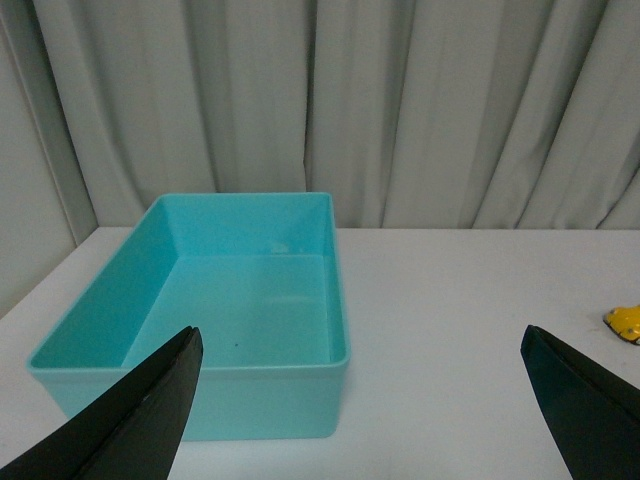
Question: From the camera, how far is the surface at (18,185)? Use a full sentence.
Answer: The surface at (18,185) is at a depth of 19.9 inches.

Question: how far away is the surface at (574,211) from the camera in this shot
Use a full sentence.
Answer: From where the picture was taken, the surface at (574,211) is about 25.2 inches away.

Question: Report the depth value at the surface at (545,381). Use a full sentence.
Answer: The distance between the camera and the surface at (545,381) comes out to 3.6 inches.

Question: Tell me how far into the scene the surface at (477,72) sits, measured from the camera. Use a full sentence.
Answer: The z-distance from the camera to the surface at (477,72) is 20.9 inches.

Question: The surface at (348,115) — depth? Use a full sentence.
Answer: The surface at (348,115) is at a depth of 22.0 inches.

